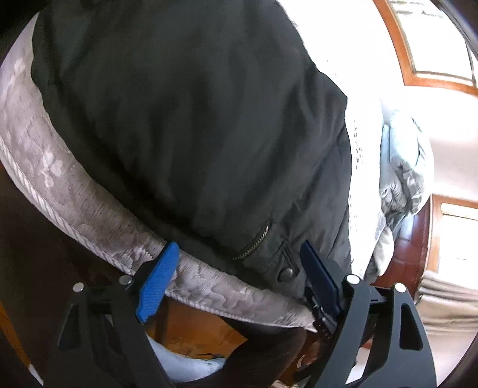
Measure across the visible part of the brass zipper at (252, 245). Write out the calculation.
Real span ≈ 3.7 cm
Endpoints: (237, 260), (268, 230)
Span in pixels = √((268 - 237)² + (260 - 230)²) = 43 px
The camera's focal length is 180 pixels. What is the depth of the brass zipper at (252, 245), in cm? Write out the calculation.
Distance from the camera = focal length × real span / span in pixels = 180 × 3.7 / 43 = 15.5 cm
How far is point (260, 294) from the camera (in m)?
0.21
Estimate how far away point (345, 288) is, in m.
0.07
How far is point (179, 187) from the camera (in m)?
0.10
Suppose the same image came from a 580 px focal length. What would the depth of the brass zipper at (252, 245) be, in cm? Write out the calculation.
Distance from the camera = focal length × real span / span in pixels = 580 × 3.7 / 43 = 49.9 cm
